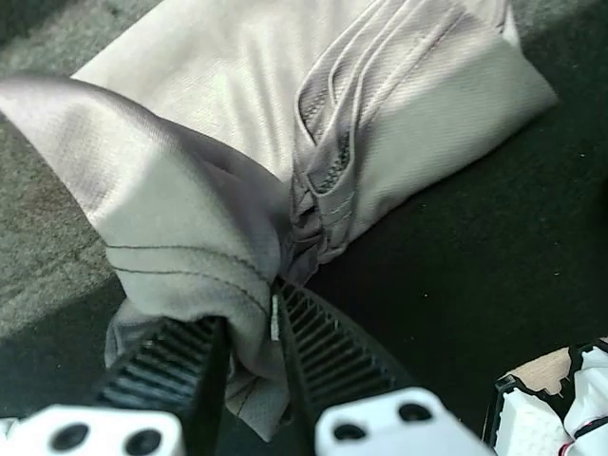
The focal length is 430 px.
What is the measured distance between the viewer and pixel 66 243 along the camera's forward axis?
0.766 ft

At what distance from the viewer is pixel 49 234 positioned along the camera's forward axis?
23.1cm

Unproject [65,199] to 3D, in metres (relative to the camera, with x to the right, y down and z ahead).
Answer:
(-0.118, -0.012, 0.225)

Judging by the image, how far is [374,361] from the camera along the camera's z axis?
106 millimetres

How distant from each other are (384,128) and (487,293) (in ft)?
0.36

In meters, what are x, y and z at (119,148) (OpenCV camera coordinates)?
(-0.053, -0.022, 0.133)

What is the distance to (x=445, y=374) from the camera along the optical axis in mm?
250

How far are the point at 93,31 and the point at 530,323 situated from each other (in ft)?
0.89

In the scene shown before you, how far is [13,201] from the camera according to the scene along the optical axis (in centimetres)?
22.4

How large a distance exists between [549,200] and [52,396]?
30.1 cm

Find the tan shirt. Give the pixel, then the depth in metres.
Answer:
[237,85], 0.207 metres

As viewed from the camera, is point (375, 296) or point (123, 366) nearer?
point (123, 366)

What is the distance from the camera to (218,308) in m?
0.13

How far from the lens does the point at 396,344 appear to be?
24.5 centimetres

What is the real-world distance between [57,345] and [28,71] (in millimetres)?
149

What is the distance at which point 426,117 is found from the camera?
0.20 meters

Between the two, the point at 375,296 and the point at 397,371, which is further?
the point at 375,296

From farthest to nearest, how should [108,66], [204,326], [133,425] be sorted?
[108,66]
[204,326]
[133,425]
